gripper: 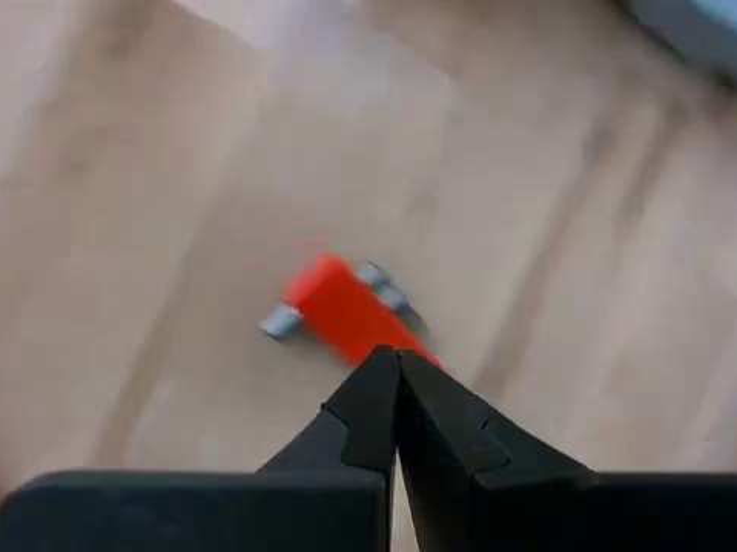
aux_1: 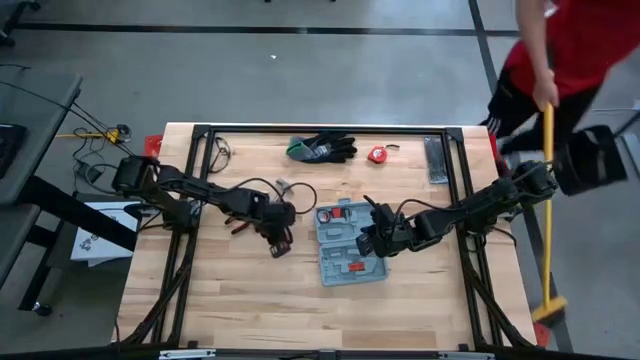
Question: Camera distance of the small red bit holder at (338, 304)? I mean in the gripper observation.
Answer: about 0.118 m

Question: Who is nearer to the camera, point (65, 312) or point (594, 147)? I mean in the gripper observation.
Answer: point (65, 312)

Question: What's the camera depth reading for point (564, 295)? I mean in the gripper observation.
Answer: about 0.151 m

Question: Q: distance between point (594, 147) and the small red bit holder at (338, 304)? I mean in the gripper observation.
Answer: about 0.091 m

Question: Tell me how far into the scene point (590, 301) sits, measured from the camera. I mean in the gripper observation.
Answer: about 0.154 m

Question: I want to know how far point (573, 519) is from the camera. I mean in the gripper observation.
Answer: about 0.037 m

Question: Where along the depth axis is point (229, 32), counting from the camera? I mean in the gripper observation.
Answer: about 0.116 m

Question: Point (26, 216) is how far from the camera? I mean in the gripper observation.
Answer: about 0.108 m

